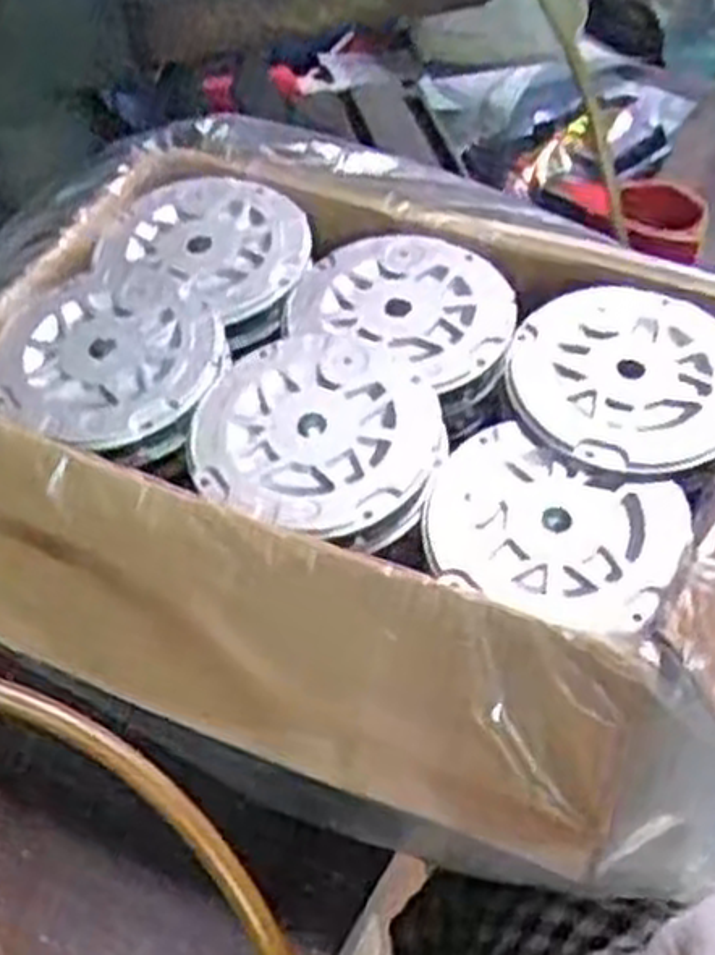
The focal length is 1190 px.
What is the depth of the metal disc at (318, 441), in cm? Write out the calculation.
Edges: (187, 441), (449, 441)
Real size ≈ 14.5 cm
Size in pixels = 449 - 187 = 262 px
Depth = focal length × real size / size in pixels = 1190 × 14.5 / 262 = 65.9 cm
